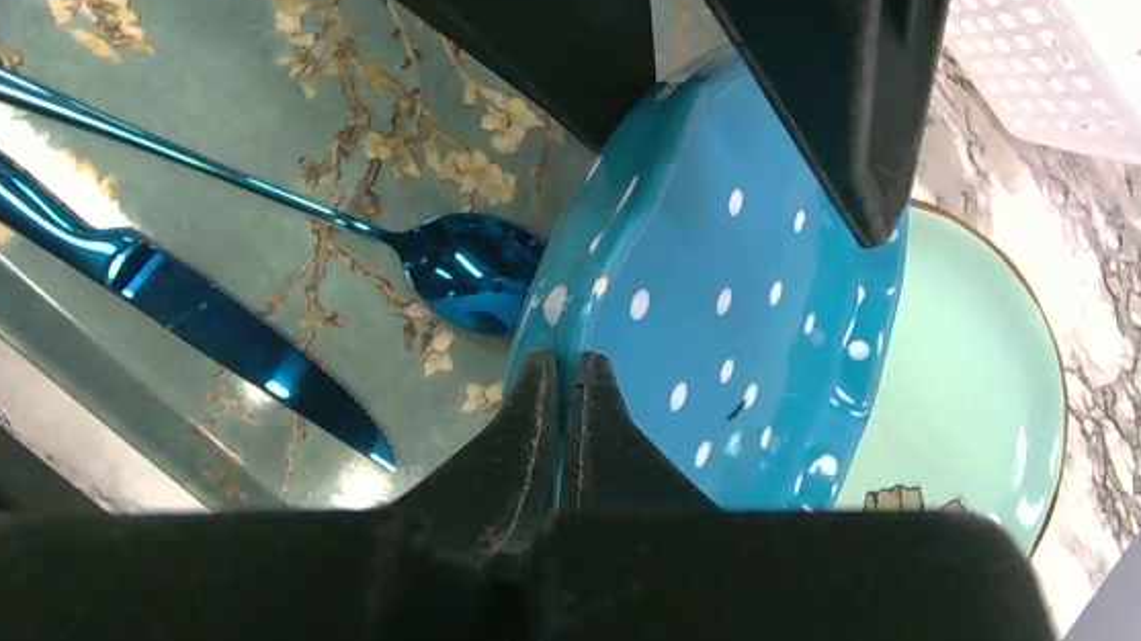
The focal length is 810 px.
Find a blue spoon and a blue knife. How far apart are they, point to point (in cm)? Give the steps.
Blue spoon: pixel (470, 263), depth ≈ 26.5 cm
Blue knife: pixel (179, 297), depth ≈ 25.8 cm
Difference in the image plane ≈ 9.4 cm
Depth difference = 26.5 - 25.8 = 0.7 cm
Distance = sqrt(difference in the image plane^2 + depth difference^2) = sqrt(9.4^2 + 0.7^2) = 9.4 cm
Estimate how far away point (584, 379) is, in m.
0.126
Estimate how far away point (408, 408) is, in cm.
28.3
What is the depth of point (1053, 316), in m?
0.374
